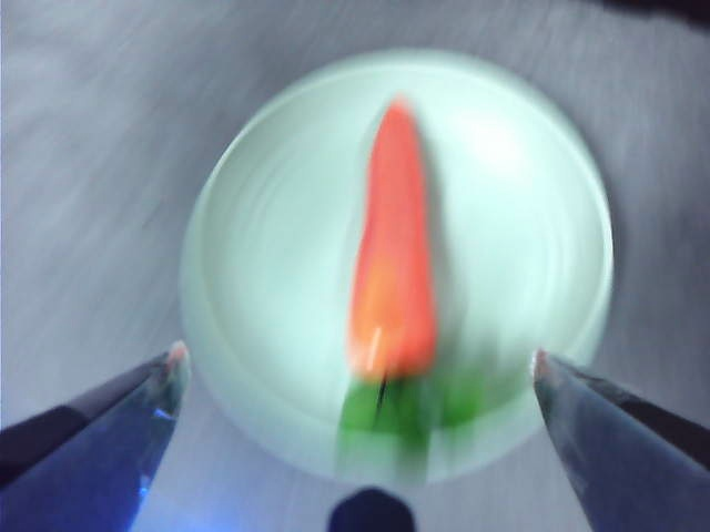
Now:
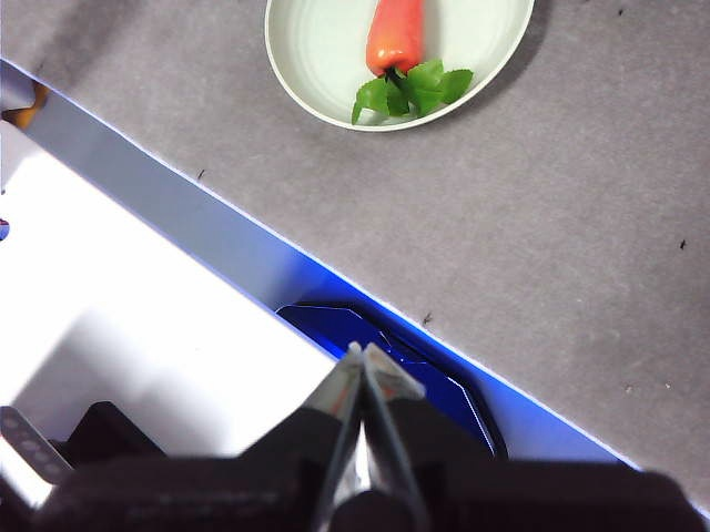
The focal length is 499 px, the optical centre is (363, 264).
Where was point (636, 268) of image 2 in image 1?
out of view
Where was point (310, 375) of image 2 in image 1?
out of view
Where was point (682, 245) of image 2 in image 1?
out of view
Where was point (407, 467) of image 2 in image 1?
on the gripper
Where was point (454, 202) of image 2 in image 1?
out of view
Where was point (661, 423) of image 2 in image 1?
out of view
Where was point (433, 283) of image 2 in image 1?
out of view
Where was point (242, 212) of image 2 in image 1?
out of view
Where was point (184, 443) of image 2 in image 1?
out of view
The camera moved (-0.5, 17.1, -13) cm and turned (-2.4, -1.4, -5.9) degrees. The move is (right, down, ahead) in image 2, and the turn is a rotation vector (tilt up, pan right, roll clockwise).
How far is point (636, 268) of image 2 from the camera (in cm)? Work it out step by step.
Match in image 1: out of view, so can't triangulate
Estimated depth ~ 31.2 cm
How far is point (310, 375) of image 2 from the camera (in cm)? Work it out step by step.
Match in image 1: out of view, so can't triangulate
Estimated depth ~ 35.6 cm
